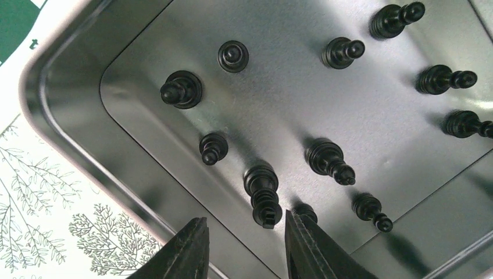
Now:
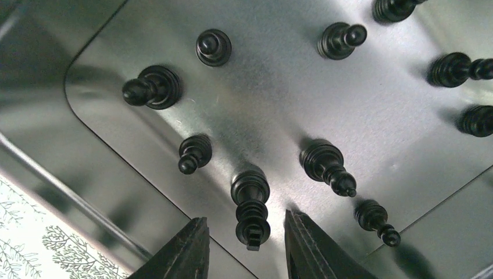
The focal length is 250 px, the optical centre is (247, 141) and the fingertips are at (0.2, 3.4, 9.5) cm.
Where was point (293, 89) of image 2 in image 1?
[301, 93]
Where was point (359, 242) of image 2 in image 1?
[356, 231]
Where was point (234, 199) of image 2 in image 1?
[246, 189]
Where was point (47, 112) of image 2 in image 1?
[87, 109]
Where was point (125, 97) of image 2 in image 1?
[164, 97]
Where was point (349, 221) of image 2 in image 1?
[348, 212]
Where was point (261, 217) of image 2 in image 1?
[274, 201]
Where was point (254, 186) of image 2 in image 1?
[265, 178]
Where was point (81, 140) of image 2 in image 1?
[111, 135]
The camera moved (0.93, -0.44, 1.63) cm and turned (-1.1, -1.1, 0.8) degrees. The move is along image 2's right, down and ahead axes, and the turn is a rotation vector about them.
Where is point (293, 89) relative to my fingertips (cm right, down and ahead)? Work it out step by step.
In image 1: (301, 93)
Lens distortion: small, but there's too little parallax to triangulate reliably
Depth by eye ≈ 11.9 cm
Right of the camera = (x - centre x) * depth / focal length = (293 - 247) * 11.9 / 250 = 2.2 cm
Down from the camera = (y - centre y) * depth / focal length = (89 - 141) * 11.9 / 250 = -2.5 cm
Offset = (right, down, depth) - fingertips = (2.2, -2.5, 11.9) - (0.2, 3.4, 9.5) = (2.0, -5.9, 2.4) cm
Is that point where the fingertips would close? no
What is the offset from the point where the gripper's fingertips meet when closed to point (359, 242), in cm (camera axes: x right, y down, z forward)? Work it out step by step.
In image 1: (356, 231)
Lens distortion: small
Corrected for the turn = (356, 231) rotated by (1.1, 1.1, -0.8) degrees = (362, 225)
Parallax in y = 225 - 242 = -17 px
Pixels from centre = 225 - 141 = 84 px
Depth = (focal length * move down - pixels from centre * move ahead) / parallax = (250 * (-0.44) - 84 * 1.63) / (-17) = (-110 - 136.92) / (-17) = -246.92 / (-17) = 14.5 cm
Right of the camera = (x - centre x) * depth / focal length = (359 - 247) * 14.5 / 250 = 6.5 cm
Down from the camera = (y - centre y) * depth / focal length = (242 - 141) * 14.5 / 250 = 5.9 cm
Offset = (right, down, depth) - fingertips = (6.5, 5.9, 14.5) - (0.2, 3.4, 9.5) = (6.3, 2.5, 5.0) cm
Is that point where the fingertips would close? no
